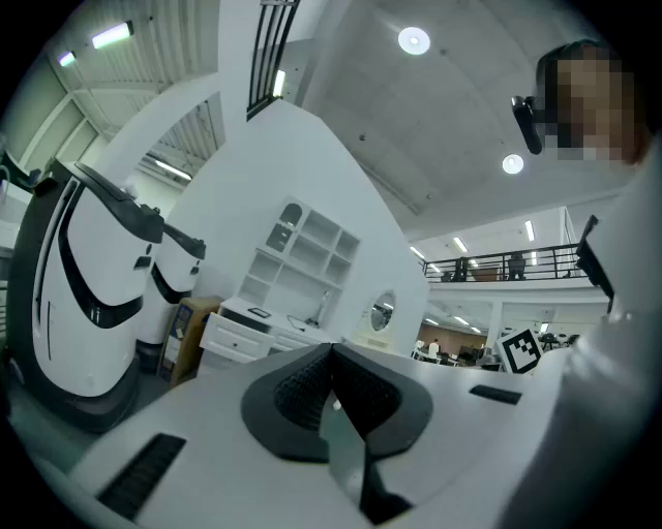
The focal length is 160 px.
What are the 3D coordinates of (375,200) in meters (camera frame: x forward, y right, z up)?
(2.226, 0.697, 1.000)

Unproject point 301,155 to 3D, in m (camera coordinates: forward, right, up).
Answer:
(1.817, -0.383, 1.489)

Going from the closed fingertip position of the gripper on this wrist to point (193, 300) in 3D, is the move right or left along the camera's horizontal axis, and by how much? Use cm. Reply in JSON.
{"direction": "left", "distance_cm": 93.5}

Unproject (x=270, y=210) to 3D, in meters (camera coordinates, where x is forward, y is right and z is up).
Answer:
(1.624, -0.665, 0.628)

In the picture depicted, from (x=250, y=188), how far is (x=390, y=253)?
2.040 meters

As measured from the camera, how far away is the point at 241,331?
0.753 meters

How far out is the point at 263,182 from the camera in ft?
5.285

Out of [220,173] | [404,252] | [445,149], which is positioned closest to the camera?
[220,173]

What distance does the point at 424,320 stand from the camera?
17.981ft

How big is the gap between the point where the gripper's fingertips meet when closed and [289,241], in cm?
142.2

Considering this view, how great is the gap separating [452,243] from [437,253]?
0.842 m

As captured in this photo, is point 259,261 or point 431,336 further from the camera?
point 431,336

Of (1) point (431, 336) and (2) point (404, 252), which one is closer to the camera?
(2) point (404, 252)

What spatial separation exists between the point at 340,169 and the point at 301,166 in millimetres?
578

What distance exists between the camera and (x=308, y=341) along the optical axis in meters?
1.093

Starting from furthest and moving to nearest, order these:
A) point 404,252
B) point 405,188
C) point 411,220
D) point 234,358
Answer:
point 411,220 > point 405,188 > point 404,252 > point 234,358

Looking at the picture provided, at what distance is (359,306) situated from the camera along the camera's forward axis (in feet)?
6.399

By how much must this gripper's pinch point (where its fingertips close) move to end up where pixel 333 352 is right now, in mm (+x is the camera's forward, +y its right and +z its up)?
(-12, -6, -5)

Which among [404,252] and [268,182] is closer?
[268,182]

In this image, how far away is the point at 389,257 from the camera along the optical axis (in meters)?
2.213

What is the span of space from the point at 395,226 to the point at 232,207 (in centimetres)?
227.0

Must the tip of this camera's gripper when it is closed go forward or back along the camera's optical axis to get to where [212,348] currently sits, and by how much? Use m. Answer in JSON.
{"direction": "forward", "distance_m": 0.566}

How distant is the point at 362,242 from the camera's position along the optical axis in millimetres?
1776

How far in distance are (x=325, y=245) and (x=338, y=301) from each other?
59.6 centimetres

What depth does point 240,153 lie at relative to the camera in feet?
4.995

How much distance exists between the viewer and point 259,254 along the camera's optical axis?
1452 mm

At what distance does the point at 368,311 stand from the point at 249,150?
101.76 inches
